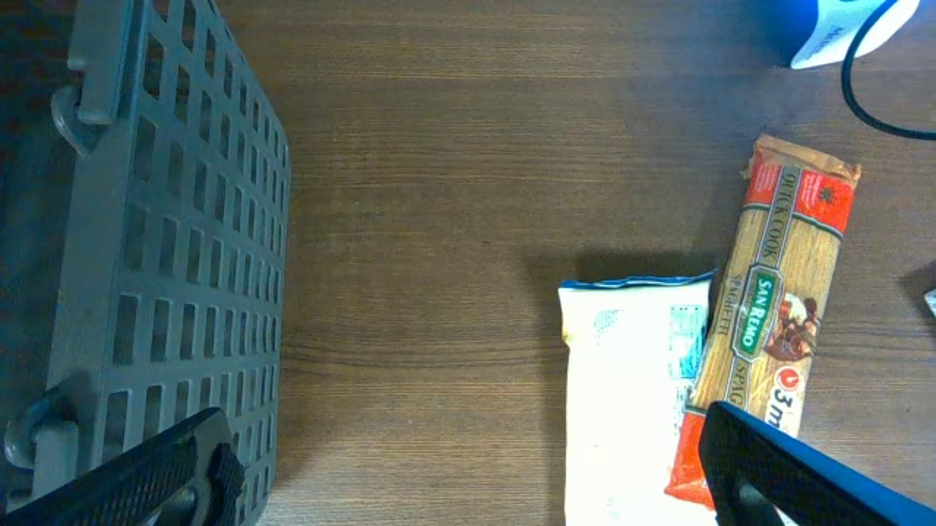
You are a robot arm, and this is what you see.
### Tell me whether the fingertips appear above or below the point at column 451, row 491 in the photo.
Above

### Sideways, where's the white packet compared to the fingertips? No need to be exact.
Right by 132 mm

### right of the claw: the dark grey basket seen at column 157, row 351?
Nope

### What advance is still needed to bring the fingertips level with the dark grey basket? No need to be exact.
100 mm

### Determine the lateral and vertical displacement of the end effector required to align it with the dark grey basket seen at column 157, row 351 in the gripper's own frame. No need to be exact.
Left by 140 mm and down by 55 mm

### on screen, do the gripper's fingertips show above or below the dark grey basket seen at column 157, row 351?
Below

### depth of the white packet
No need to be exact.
383 mm

